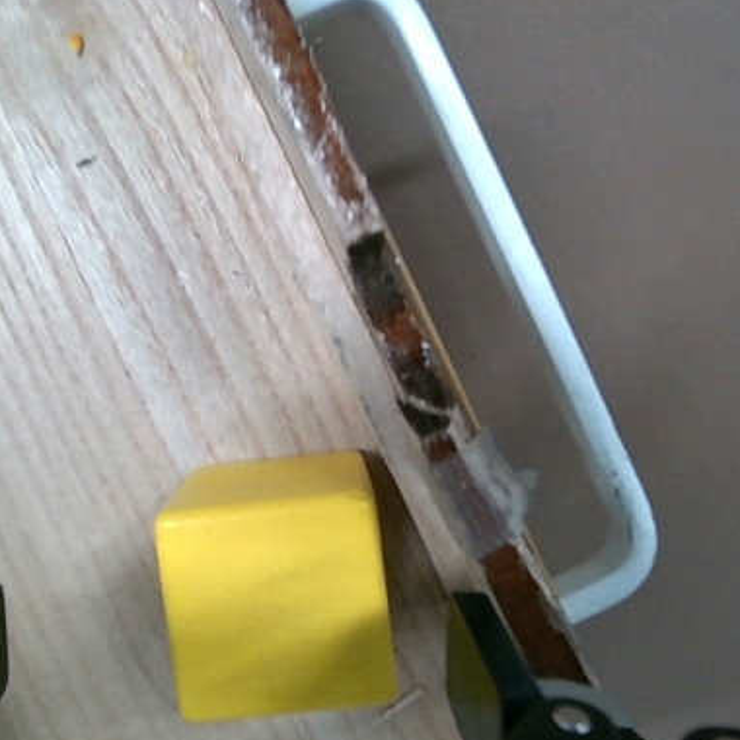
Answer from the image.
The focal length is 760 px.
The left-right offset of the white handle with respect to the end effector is 0.086 metres to the right.
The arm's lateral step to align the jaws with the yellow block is 0.007 metres to the right.
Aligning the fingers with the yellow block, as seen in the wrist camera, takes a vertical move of 0.014 metres up.
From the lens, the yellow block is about 0.165 metres away.
